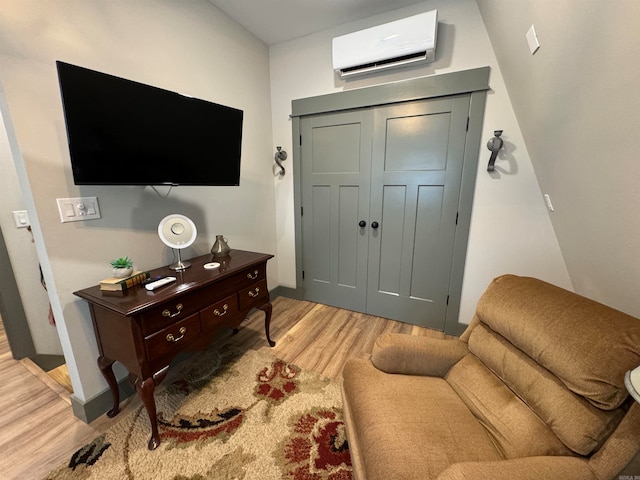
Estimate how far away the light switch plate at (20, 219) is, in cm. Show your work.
Edge pixels: (19, 210), (23, 227)
Real size ≈ 12.5 cm
Apparent size = sqrt((23 - 19)^2 + (227 - 210)^2) = 17 px
Focal length ≈ 250 px
Depth = focal length * real size / apparent size = 250 * 12.5 / 17 = 183.8 cm
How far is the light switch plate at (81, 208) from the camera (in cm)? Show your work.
Edge pixels: (58, 210), (99, 207)
Real size ≈ 21.6 cm
Apparent size = sqrt((99 - 58)^2 + (210 - 207)^2) = 41 px
Depth = focal length * real size / apparent size = 250 * 21.6 / 41 = 131.7 cm
